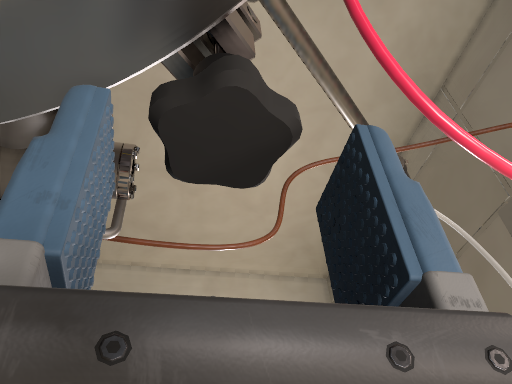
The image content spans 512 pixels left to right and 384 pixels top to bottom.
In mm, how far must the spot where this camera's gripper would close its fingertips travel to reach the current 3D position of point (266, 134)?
14

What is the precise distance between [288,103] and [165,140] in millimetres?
40

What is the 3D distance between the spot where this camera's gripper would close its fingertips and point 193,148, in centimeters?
1.3

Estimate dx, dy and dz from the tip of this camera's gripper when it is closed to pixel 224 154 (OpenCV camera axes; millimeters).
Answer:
(-2, -1, 7)

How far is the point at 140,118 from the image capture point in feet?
8.163

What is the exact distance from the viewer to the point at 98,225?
0.113 meters

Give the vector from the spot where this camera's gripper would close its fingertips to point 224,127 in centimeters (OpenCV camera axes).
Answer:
(-0.1, -0.9, -0.1)

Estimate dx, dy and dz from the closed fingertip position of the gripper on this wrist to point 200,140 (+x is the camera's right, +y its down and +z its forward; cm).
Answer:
(-0.9, -0.5, 0.2)

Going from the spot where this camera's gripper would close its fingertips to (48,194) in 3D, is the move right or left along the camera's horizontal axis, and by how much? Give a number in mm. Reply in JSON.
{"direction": "left", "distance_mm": 31}

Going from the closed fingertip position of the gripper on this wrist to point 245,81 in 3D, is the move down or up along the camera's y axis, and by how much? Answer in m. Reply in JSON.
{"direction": "up", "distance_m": 0.020}

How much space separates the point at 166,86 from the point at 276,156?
4.1 centimetres

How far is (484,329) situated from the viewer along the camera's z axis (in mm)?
75

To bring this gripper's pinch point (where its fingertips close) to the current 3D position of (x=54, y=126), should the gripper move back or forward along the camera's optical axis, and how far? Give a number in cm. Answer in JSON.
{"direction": "back", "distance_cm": 3.4}

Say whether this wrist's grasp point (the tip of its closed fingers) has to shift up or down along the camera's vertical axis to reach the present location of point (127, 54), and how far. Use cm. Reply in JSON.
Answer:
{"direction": "up", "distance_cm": 3.7}

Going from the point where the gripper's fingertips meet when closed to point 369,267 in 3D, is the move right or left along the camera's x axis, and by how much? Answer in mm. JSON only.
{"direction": "right", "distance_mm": 36}

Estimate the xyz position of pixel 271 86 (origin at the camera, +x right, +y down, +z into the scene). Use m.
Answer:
(0.086, -0.584, 2.386)

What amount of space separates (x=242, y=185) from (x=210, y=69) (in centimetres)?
4.2

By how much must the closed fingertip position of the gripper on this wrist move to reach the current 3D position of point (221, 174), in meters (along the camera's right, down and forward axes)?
(-0.003, 0.005, 0.013)

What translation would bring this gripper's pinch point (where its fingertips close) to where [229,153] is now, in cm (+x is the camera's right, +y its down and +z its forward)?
(0.0, -0.2, 0.7)

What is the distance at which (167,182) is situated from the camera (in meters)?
2.874
